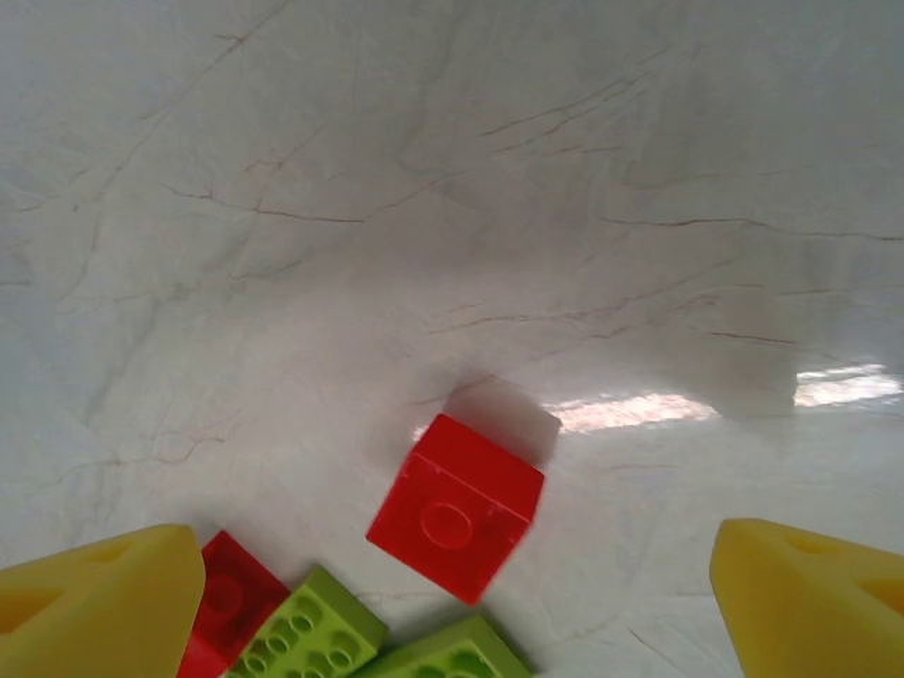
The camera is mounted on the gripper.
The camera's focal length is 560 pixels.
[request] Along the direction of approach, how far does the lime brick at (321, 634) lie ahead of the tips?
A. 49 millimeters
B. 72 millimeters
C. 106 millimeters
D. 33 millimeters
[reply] A
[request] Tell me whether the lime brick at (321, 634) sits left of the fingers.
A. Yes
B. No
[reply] A
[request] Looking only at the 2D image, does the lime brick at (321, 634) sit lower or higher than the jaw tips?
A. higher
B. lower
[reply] B
